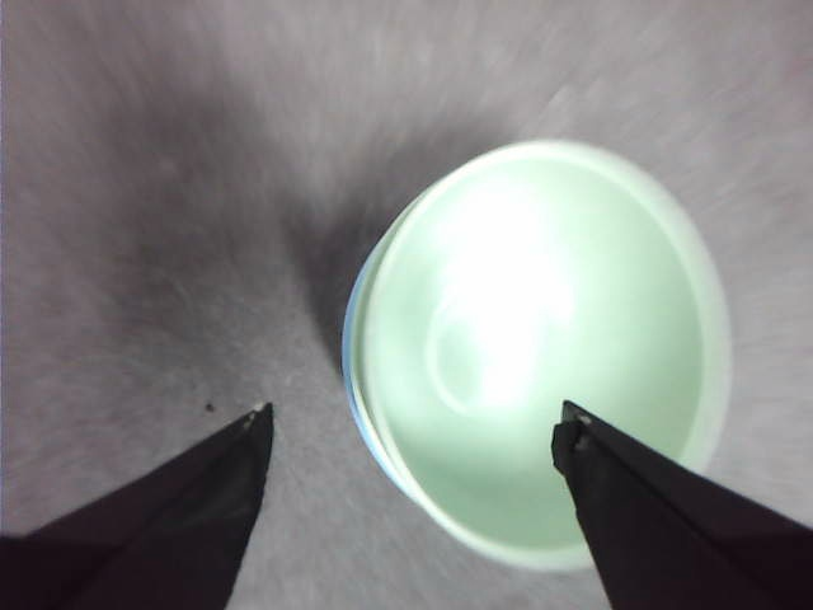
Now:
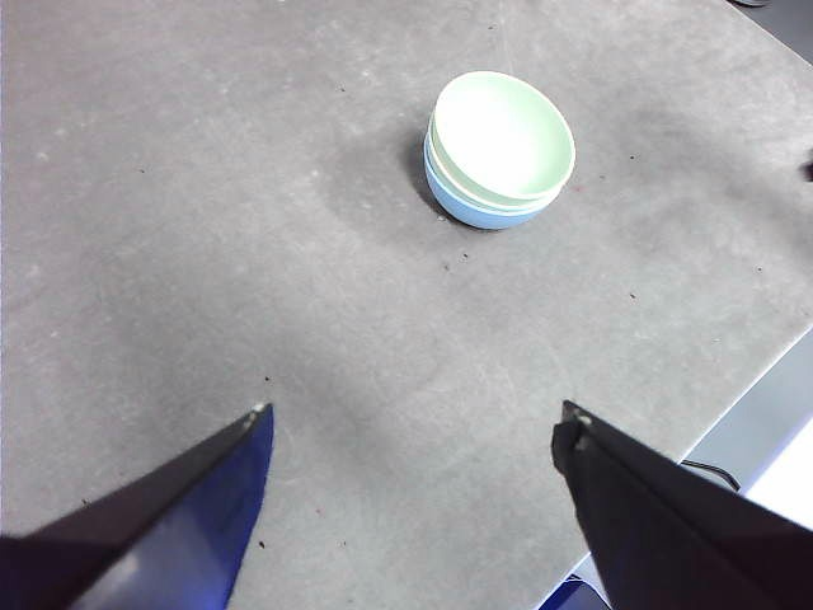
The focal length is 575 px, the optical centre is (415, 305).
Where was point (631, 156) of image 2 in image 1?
out of view
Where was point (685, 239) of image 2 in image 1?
out of view
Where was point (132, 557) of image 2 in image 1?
on the gripper
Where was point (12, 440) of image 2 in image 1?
out of view
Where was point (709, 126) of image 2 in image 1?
out of view
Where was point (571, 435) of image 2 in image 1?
on the gripper
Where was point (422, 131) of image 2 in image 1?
out of view
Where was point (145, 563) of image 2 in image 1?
on the gripper
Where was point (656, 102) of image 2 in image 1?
out of view
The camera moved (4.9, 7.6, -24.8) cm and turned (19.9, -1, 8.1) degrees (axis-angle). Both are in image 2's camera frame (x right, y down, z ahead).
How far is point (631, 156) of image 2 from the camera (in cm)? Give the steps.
Same point in image 1: out of view, so can't triangulate
Estimated depth ≈ 66.6 cm
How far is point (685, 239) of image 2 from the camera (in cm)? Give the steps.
Same point in image 1: out of view, so can't triangulate
Estimated depth ≈ 61.6 cm
